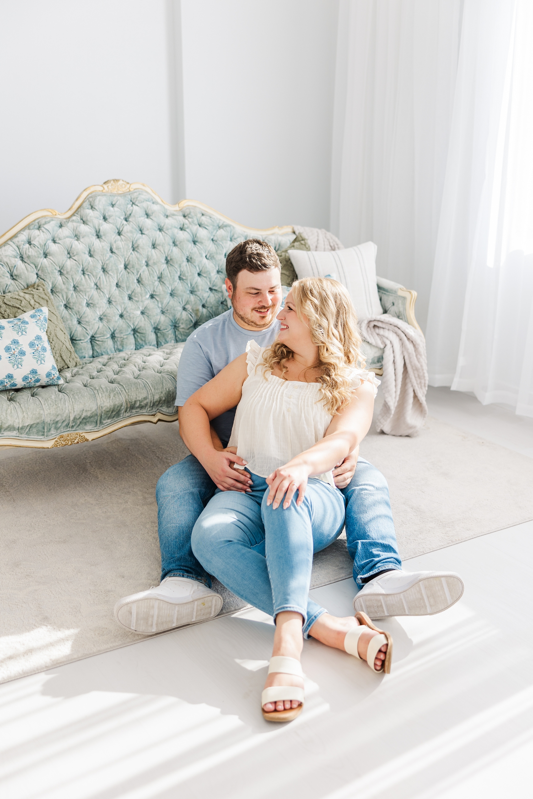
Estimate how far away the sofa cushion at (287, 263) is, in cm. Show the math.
Edge pixels: (301, 234), (281, 284)
Actual size: about 25.0 cm
Apparent size = sqrt((301 - 281)^2 + (284 - 234)^2) = 54 px
Focal length: about 670 px
Depth = focal length * actual size / apparent size = 670 * 25.0 / 54 = 310.2 cm
